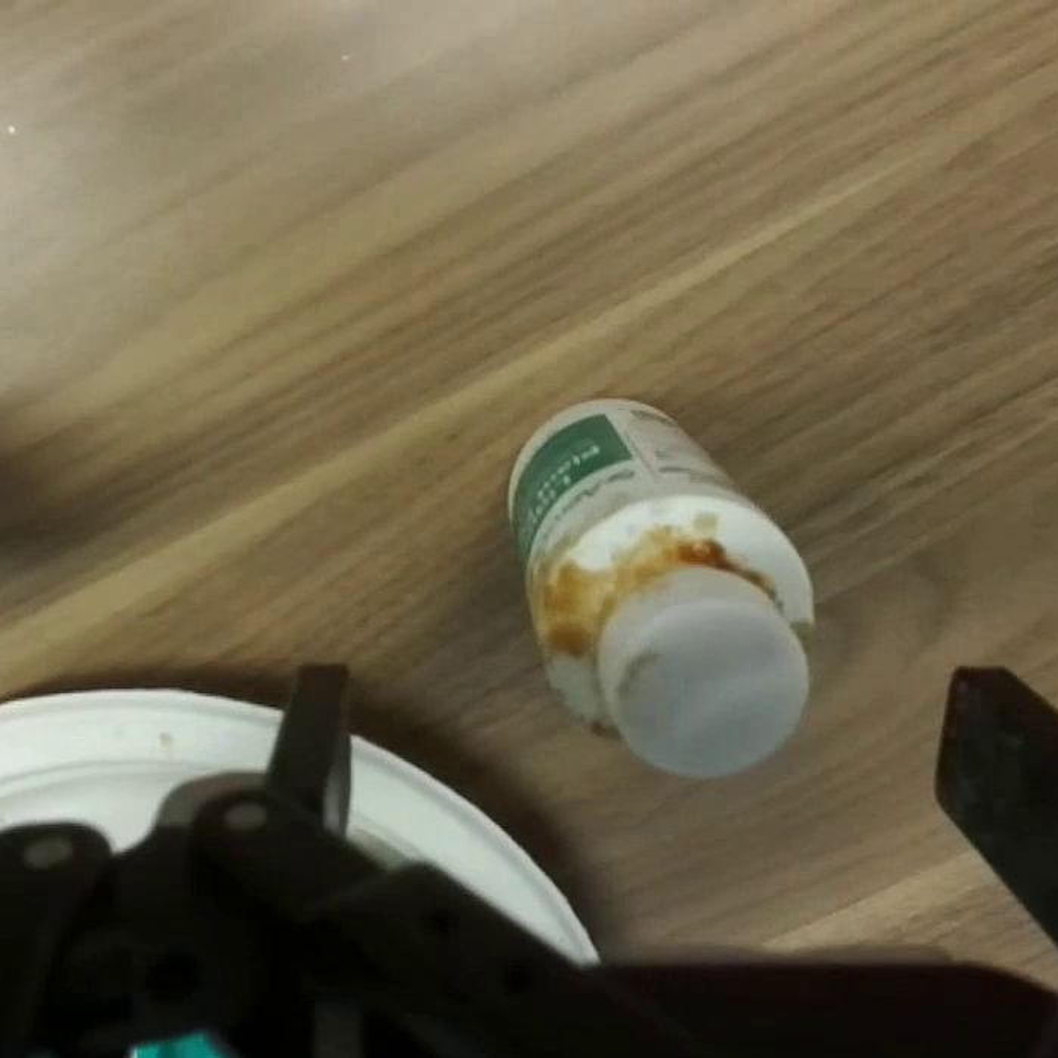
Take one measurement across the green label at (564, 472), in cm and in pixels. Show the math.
Real span ≈ 2.6 cm
Edge pixels: (513, 525), (612, 425)
Span in the image = √((612 − 513)² + (525 − 425)²) = 141 px
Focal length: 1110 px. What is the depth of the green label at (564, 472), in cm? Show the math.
Depth = focal length × real span / span in the image = 1110 × 2.6 / 141 = 20.5 cm
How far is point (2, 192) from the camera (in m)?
0.218
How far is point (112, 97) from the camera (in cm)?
21.3
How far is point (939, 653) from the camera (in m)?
0.252
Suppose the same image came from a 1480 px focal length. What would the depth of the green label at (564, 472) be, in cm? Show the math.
Depth = focal length × real span / span in the image = 1480 × 2.6 / 141 = 27.3 cm
